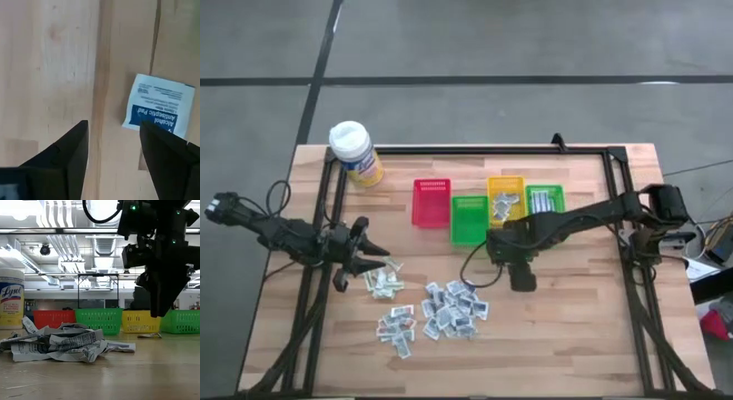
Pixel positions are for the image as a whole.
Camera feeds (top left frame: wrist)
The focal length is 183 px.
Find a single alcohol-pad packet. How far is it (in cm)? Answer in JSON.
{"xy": [160, 108], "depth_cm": 14.7}
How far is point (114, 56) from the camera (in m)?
0.143
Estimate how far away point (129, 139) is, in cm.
15.5
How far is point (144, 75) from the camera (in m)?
0.144
